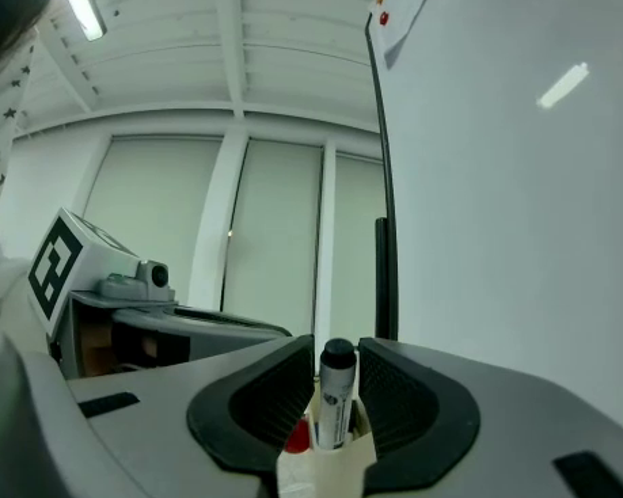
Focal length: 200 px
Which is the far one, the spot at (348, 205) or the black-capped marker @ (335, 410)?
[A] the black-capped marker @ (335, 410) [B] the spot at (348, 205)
B

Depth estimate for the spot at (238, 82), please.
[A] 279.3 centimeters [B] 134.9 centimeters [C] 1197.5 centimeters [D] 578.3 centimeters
B

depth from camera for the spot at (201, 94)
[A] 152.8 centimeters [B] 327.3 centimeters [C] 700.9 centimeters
A

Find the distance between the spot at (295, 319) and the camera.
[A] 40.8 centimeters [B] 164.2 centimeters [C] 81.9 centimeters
B

